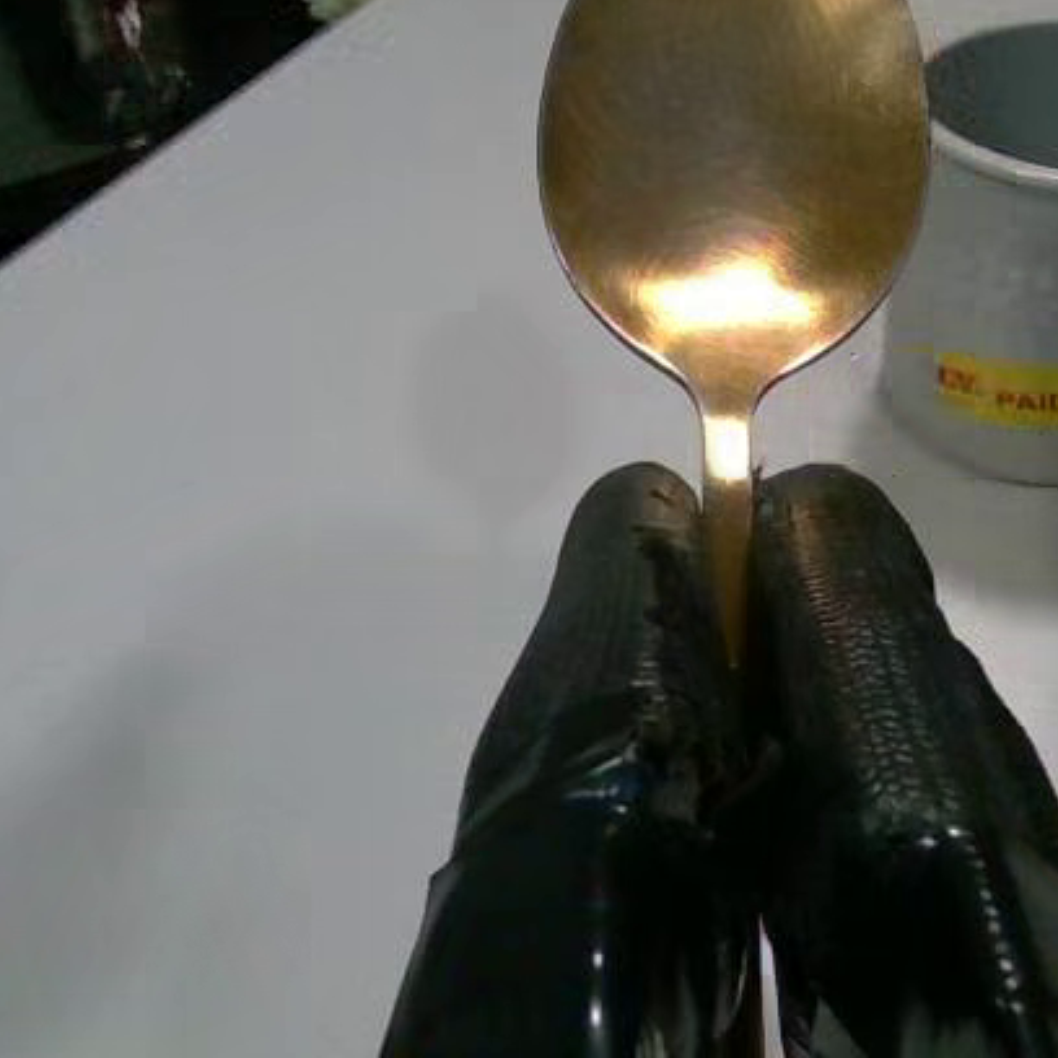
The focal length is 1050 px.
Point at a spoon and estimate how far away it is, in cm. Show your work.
Location: (732, 112)
Endpoints: (540, 161), (879, 297)
Apparent size = √((879 − 540)² + (297 − 161)²) = 365 px
Actual size ≈ 4.3 cm
Depth = focal length × actual size ÷ apparent size = 1050 × 4.3 ÷ 365 = 12.4 cm
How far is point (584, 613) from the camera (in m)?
0.07
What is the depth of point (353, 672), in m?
0.21
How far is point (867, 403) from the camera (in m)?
0.26
